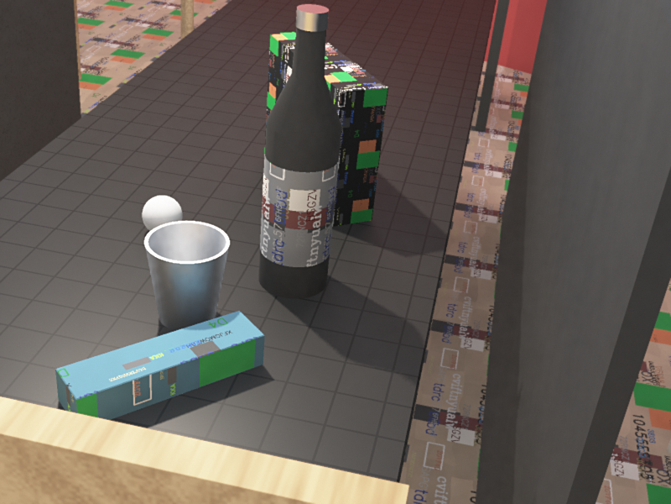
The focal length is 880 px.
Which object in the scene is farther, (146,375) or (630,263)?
(146,375)

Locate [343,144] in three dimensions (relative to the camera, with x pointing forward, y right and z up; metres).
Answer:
(1.030, 0.009, 0.126)

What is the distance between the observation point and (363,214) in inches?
43.16

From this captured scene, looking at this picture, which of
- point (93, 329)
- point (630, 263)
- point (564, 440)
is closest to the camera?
point (630, 263)

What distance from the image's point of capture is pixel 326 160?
868 mm

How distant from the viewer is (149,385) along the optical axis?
30.07 inches

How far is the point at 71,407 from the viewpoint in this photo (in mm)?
740

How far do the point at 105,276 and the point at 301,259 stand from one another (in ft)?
0.71

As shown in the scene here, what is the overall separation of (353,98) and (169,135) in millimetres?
380

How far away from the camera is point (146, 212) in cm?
100.8

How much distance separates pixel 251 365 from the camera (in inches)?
32.65

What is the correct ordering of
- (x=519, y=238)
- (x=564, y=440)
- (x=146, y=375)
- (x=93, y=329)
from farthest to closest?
(x=519, y=238)
(x=93, y=329)
(x=146, y=375)
(x=564, y=440)

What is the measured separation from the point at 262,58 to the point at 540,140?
52.6 cm

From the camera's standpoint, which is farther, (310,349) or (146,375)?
(310,349)

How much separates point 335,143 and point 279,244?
4.82 inches

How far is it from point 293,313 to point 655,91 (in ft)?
1.47

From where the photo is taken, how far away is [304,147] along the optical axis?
85.1 cm

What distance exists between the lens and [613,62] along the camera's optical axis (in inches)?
32.46

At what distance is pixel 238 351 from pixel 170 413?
85 millimetres

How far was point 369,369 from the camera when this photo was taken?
0.85 metres

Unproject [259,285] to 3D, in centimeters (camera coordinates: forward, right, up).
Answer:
(95.8, -8.3, -3.6)

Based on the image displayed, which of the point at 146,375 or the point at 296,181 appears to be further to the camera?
the point at 296,181

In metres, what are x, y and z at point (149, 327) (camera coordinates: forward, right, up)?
(0.875, -0.185, -0.075)
